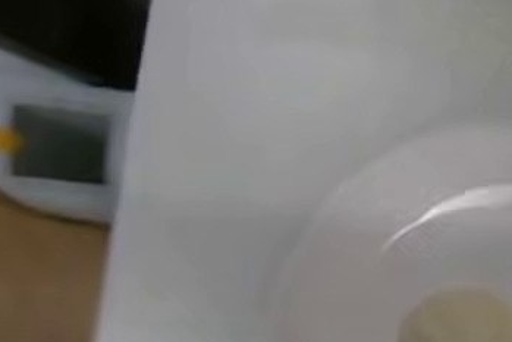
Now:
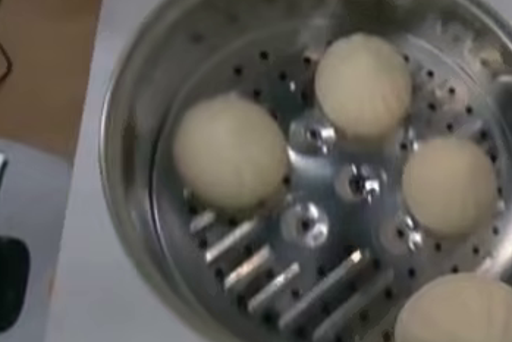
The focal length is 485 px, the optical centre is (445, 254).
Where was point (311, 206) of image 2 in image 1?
out of view
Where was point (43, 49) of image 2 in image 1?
out of view
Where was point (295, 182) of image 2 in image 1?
out of view
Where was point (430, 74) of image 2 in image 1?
out of view
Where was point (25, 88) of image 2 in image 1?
out of view
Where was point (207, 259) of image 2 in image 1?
out of view
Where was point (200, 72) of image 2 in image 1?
out of view
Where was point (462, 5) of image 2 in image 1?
out of view
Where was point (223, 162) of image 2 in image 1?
out of view
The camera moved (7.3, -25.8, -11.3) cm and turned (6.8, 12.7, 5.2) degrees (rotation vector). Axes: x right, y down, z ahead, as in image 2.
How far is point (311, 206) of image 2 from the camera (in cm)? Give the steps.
Same point in image 1: out of view, so can't triangulate
Estimated depth ≈ 36.7 cm
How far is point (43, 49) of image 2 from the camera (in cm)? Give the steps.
Same point in image 1: out of view, so can't triangulate
Estimated depth ≈ 117.7 cm
